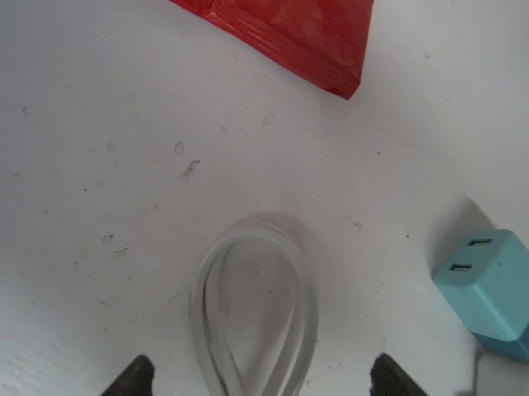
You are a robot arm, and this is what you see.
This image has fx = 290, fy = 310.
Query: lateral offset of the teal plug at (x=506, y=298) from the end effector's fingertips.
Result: Estimate: 118 mm to the right.
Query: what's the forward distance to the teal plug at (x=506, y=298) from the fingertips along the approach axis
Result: Estimated 40 mm.
